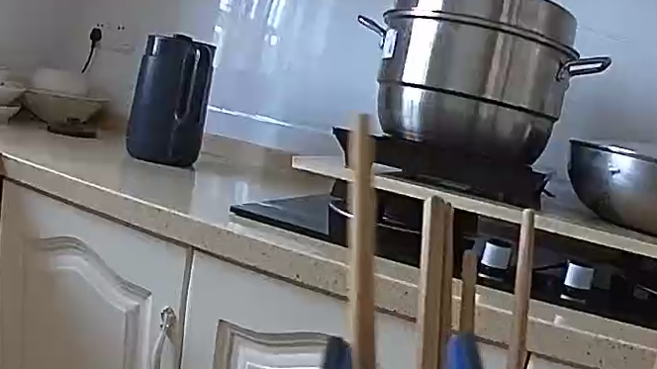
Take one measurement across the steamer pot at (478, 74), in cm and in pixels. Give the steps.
True span ≈ 27.1 cm
Edges: (393, 7), (551, 129)
Span in the image = √((551 − 393)² + (129 − 7)²) = 200 px
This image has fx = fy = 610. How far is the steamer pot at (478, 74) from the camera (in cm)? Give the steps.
Distance from the camera = focal length × true span / span in the image = 610 × 27.1 / 200 = 82.7 cm
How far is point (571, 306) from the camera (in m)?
0.616
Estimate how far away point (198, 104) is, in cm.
101.9
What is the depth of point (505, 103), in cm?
77.2
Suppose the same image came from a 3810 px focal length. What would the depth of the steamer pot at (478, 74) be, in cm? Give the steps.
Distance from the camera = focal length × true span / span in the image = 3810 × 27.1 / 200 = 516.3 cm
